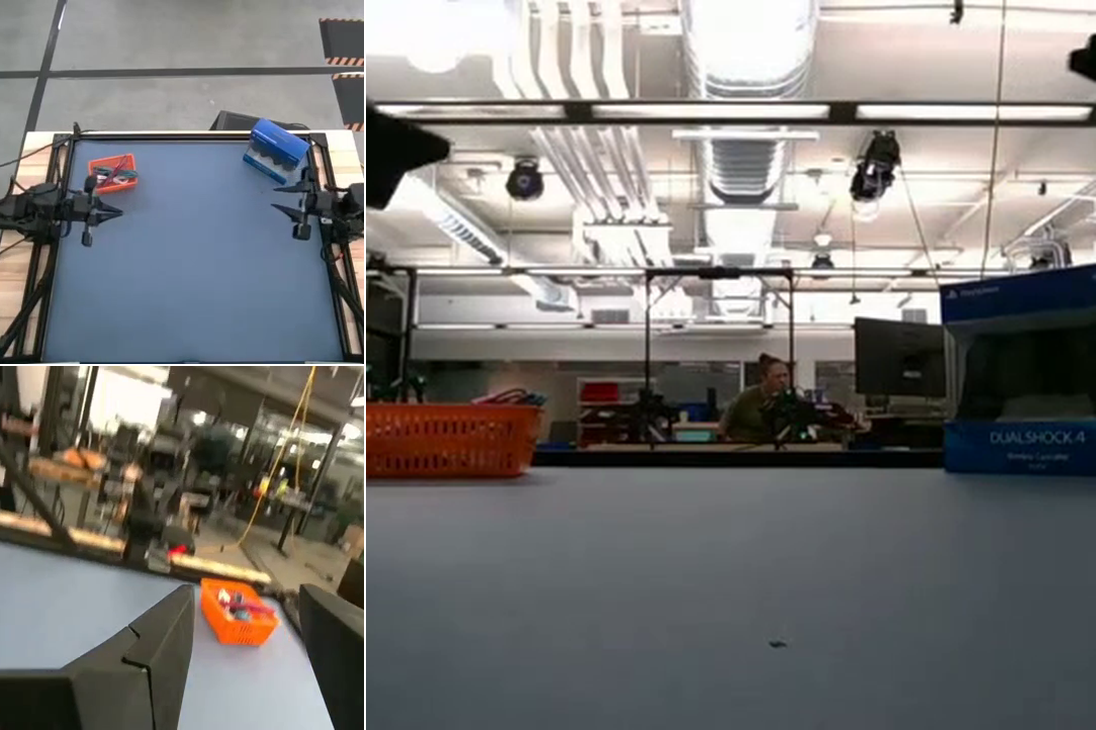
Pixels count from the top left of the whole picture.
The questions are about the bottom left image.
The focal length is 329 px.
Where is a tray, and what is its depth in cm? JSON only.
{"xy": [250, 626], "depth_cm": 58.9}
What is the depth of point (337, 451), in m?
4.905
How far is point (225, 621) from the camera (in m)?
0.579
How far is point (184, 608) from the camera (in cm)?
8.5
